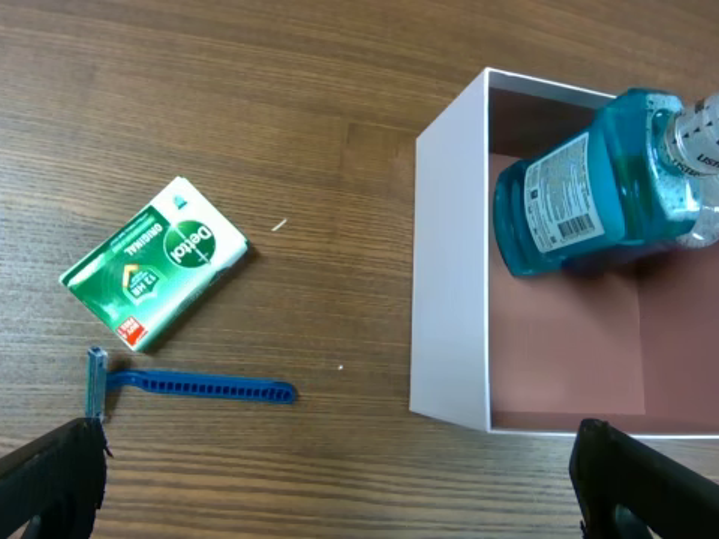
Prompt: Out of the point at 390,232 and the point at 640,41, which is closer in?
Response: the point at 390,232

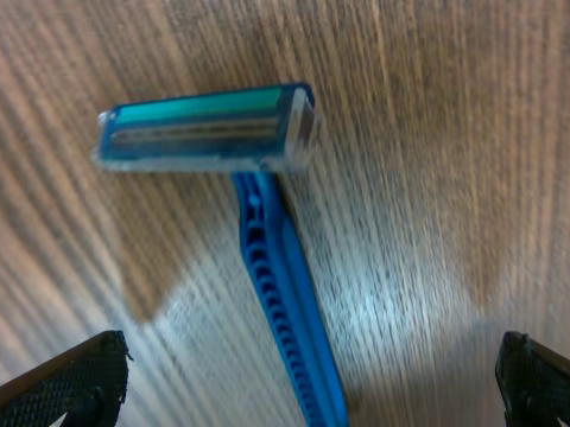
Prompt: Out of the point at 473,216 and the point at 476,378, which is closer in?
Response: the point at 473,216

